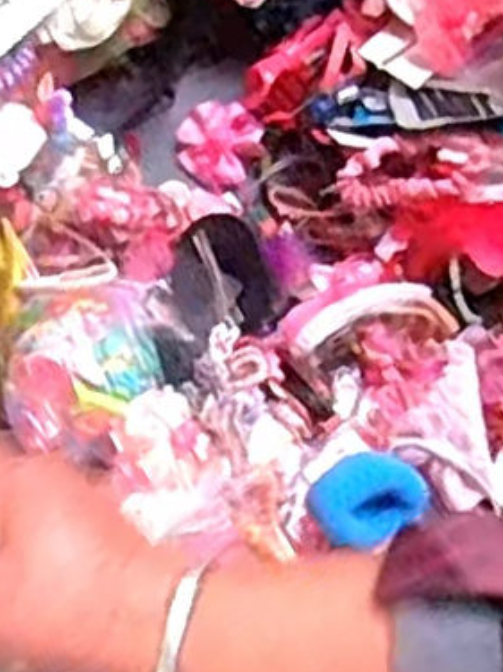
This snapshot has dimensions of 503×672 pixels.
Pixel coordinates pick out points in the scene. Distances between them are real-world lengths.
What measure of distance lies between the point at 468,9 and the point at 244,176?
0.155 m

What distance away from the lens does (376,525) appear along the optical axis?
0.525 m

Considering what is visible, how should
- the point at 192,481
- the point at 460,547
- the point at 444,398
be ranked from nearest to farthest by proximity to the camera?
the point at 460,547
the point at 192,481
the point at 444,398

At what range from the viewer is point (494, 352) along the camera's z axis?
0.588 meters

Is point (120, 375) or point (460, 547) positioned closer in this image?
point (460, 547)

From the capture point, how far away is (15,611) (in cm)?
34.7

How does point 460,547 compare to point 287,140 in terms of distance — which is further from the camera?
point 287,140

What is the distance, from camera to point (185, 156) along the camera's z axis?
0.655 m

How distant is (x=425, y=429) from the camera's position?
0.549m

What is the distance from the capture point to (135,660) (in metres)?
0.348

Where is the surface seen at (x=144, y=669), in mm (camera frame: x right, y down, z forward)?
(-34, 104, 348)

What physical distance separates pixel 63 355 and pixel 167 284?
0.458ft

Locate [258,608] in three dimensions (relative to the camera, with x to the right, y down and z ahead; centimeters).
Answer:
(0.2, 8.3, 34.5)

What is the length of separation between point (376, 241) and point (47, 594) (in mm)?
328

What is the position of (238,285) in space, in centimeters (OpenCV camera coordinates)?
(-0.7, -2.7, 59.0)

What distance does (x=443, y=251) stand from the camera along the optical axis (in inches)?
23.78

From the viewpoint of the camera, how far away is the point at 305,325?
1.947ft

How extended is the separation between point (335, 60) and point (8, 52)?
0.606ft

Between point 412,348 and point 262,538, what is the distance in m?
0.153

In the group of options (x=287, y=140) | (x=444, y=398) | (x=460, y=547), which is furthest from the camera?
(x=287, y=140)

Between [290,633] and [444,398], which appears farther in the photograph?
[444,398]

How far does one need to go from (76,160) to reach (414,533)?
1.211ft

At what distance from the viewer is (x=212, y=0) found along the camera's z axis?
2.153 ft
